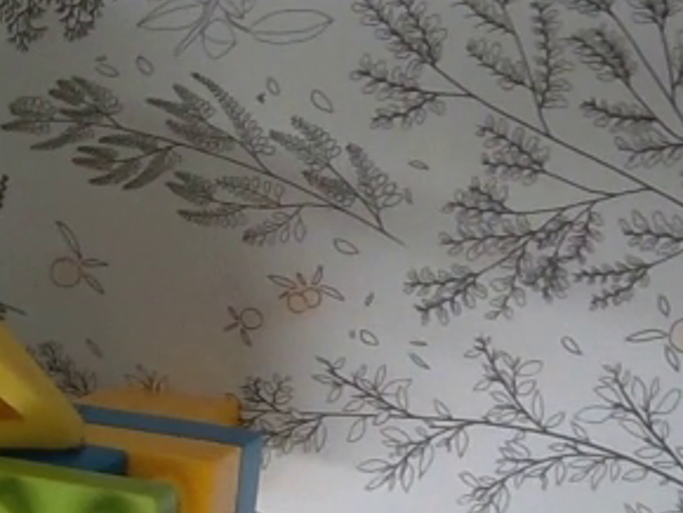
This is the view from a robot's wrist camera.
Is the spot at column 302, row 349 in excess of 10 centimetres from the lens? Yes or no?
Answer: Yes.
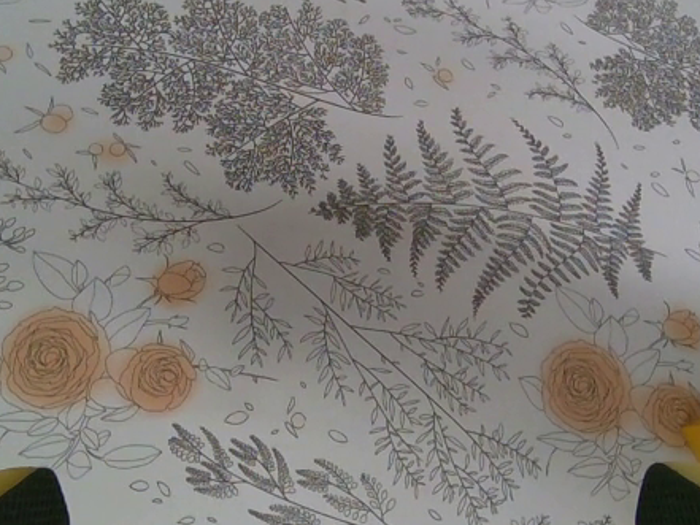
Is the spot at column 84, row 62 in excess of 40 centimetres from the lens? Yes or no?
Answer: No.
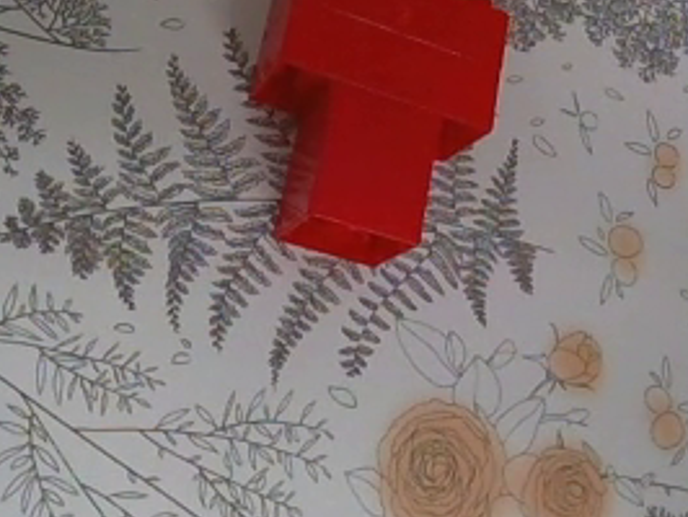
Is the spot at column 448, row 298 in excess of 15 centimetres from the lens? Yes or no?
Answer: Yes.
